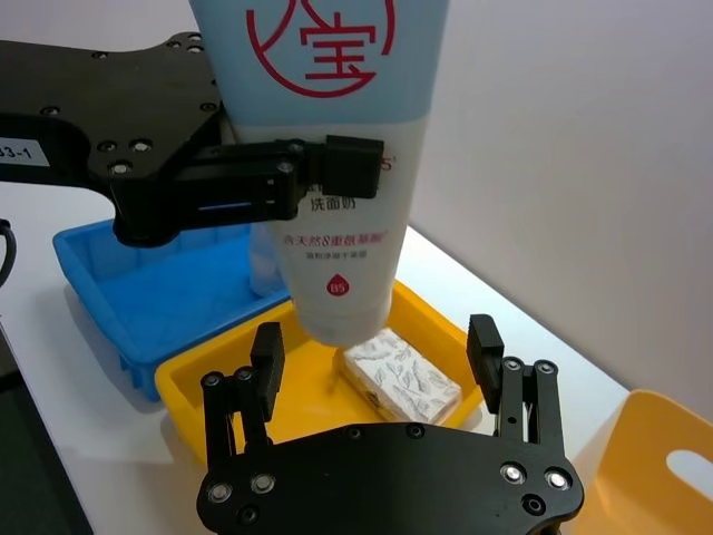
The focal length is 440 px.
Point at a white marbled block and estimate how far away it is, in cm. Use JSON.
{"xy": [401, 376], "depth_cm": 39.9}
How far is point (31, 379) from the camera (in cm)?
36.5
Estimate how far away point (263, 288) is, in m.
0.471
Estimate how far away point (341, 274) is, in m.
0.177
